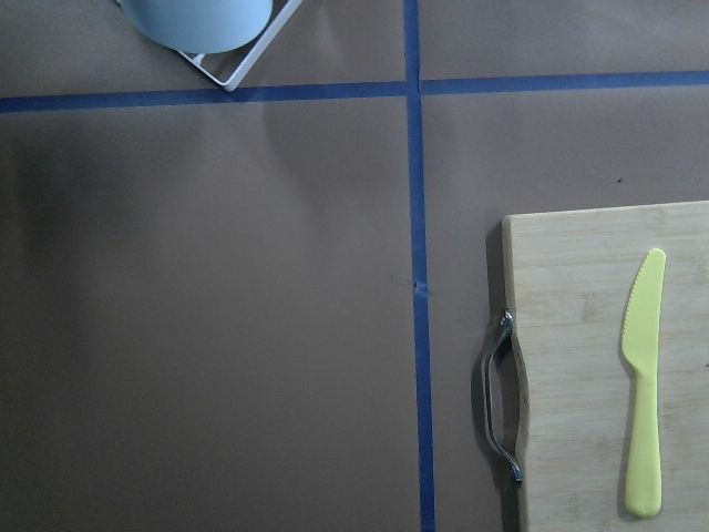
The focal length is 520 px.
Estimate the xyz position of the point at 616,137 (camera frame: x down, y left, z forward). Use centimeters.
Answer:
(-8.7, -17.4, 34.3)

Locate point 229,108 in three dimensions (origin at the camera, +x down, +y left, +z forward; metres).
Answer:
(-0.106, 0.083, 0.340)

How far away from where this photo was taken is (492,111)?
0.342m

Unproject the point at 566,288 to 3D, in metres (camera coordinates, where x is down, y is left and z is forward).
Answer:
(0.013, -0.135, 0.330)

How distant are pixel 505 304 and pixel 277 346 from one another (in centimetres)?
15.5

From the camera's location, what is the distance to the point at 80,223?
34.0 centimetres

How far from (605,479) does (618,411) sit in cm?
4.5

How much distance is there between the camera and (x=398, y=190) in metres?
0.343

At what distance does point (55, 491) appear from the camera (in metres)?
0.344

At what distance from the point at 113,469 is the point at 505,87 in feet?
1.198

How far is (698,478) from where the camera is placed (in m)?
0.332

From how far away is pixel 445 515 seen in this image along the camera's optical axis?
0.348 metres

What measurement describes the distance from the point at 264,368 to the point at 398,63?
221 millimetres

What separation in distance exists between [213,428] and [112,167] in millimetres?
185

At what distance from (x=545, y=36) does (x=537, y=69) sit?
0.023m

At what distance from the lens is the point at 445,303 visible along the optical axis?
0.345 m

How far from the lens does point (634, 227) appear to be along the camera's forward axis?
0.330 meters

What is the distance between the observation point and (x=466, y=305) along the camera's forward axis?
13.59 inches
